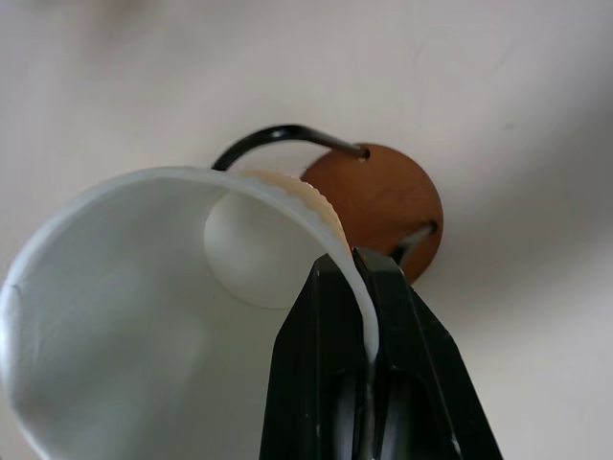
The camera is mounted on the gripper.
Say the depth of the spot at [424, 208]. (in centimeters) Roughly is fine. 25 centimeters
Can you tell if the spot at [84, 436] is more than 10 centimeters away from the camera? nope
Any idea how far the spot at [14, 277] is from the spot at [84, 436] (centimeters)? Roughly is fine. 4 centimeters
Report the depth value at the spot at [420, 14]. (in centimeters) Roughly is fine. 23 centimeters
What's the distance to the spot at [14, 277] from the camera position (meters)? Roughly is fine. 0.06 meters
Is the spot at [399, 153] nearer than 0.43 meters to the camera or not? yep
